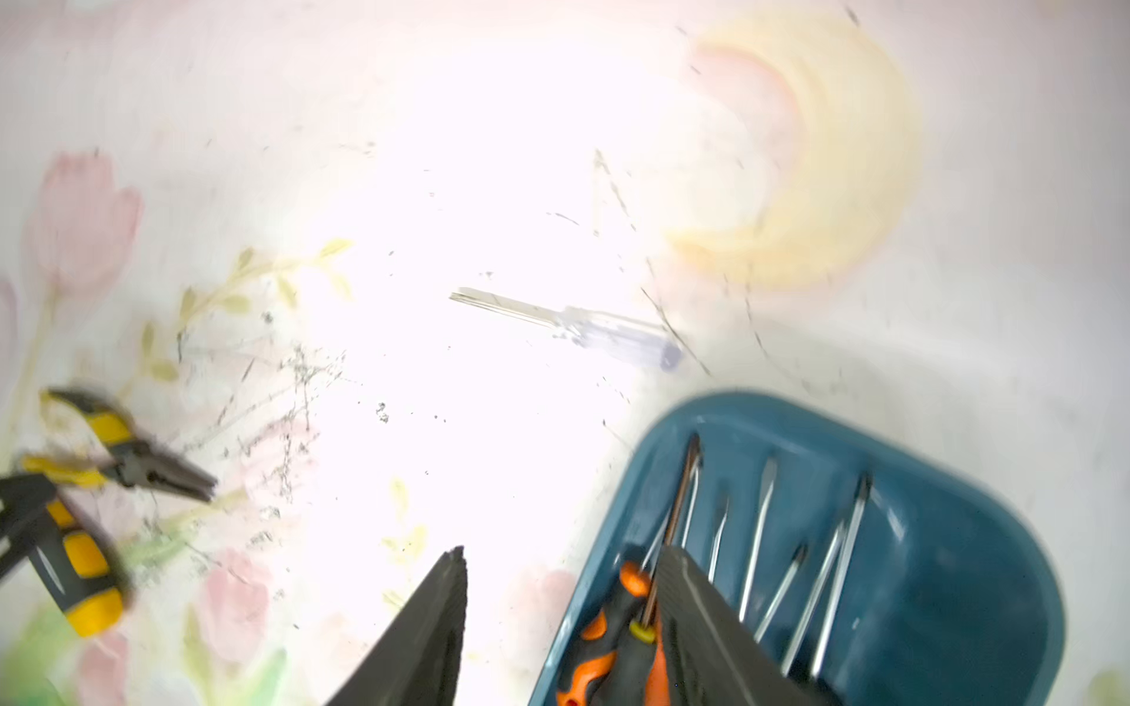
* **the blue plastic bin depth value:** 18 centimetres
